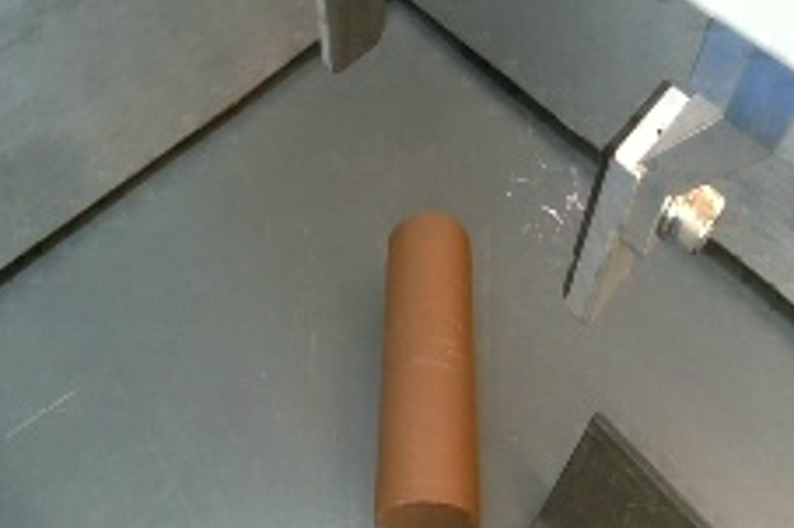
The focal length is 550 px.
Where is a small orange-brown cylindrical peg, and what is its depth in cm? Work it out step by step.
Location: (428, 382)
Edge pixels: (383, 379), (473, 379)
Span in the image = 473 - 383 = 90 px
Real span ≈ 3.7 cm
Depth = focal length · real span / span in the image = 550 · 3.7 / 90 = 22.6 cm
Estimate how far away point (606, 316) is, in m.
0.273
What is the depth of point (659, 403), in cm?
25.2
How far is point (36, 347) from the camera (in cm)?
26.4
